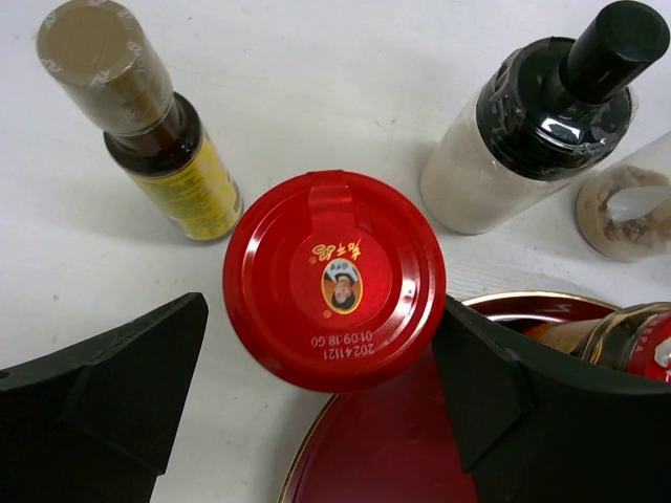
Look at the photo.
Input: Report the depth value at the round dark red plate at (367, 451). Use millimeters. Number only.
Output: 233
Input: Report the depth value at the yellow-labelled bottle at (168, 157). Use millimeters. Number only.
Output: 150
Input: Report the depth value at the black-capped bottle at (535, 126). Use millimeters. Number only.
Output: 161
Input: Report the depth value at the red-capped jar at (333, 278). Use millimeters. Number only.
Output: 118
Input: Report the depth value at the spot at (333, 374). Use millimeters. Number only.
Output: 113
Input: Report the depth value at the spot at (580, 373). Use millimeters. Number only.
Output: 73
